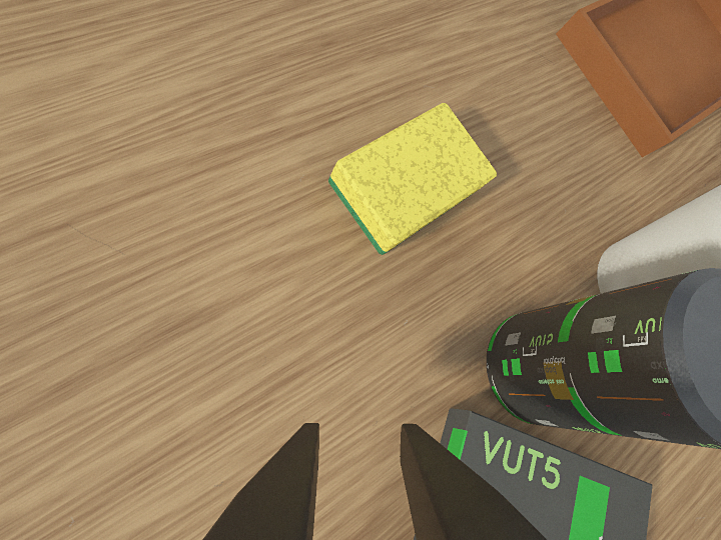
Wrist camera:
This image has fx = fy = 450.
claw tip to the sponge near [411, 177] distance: 15 cm
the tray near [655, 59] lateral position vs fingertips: 25 cm to the right
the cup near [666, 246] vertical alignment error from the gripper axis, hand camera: 7 cm up
